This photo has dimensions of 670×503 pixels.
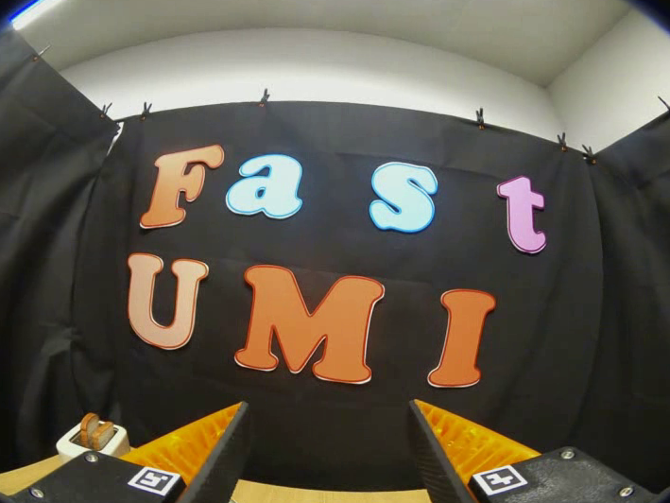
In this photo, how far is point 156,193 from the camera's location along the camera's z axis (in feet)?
2.991

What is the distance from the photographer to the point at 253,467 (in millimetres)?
631

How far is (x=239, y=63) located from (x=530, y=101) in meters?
1.740

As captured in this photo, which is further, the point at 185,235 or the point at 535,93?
the point at 535,93

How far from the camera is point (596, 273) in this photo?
0.749 meters

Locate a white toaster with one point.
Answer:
(94, 439)

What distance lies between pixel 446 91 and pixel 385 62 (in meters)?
0.400

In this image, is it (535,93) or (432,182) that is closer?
(432,182)

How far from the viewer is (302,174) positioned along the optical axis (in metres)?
0.891

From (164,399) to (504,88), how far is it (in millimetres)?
2420

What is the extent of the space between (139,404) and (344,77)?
182.6 centimetres

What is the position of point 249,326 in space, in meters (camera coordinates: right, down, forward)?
(-0.223, 0.219, 0.756)

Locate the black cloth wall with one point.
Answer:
[5, 304]

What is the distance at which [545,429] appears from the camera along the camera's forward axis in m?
0.600

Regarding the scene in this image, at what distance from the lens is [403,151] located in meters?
0.910

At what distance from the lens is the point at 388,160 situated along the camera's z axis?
893 millimetres

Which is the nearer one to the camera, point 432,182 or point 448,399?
point 448,399

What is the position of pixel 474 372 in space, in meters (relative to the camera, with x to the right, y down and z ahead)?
(0.362, 0.347, 0.681)

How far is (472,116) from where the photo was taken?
1.103 meters
